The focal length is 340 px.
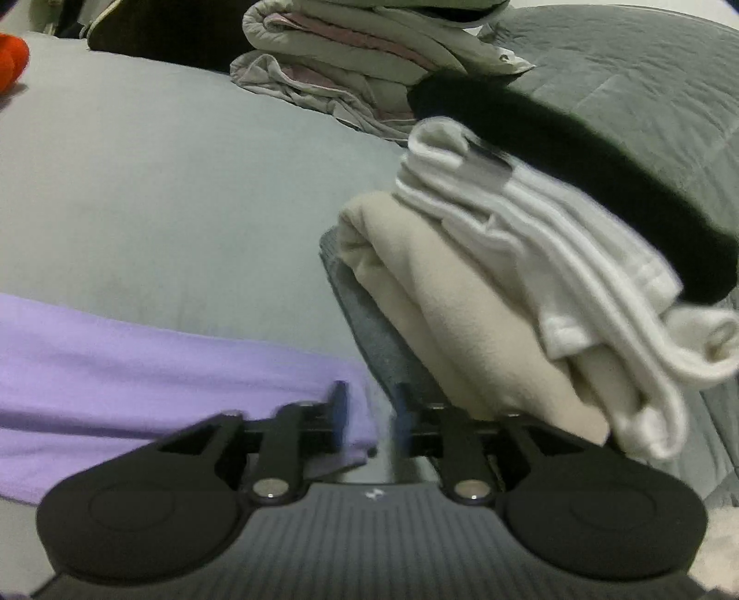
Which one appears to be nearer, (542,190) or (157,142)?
(542,190)

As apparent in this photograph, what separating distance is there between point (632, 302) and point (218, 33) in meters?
0.95

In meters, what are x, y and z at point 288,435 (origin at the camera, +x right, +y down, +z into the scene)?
(-0.022, 0.033, 0.081)

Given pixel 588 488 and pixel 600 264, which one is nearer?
pixel 588 488

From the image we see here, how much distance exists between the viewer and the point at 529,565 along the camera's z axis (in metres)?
0.04

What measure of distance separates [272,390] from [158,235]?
0.419ft

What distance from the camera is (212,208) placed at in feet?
0.72

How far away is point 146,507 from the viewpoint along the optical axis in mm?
45

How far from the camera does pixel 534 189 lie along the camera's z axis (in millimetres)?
110

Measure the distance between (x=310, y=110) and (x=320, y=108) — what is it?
0.02 metres

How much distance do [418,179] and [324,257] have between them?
102mm

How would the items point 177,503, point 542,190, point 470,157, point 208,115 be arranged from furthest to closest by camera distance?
point 208,115
point 470,157
point 542,190
point 177,503

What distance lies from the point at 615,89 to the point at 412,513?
660 mm

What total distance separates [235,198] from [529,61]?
2.653ft

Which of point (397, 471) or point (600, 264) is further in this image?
point (397, 471)

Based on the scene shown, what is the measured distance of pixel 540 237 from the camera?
0.337 feet

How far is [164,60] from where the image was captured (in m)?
0.58

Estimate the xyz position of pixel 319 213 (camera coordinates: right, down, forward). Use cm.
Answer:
(-4.7, -7.8, 27.7)

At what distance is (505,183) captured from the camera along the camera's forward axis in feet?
0.39

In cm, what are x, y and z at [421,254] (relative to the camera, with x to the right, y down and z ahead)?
(1.9, -2.1, 14.0)

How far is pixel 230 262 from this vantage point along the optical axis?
18.8 cm

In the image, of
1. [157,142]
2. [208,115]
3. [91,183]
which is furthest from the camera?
[208,115]

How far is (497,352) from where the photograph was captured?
0.11m
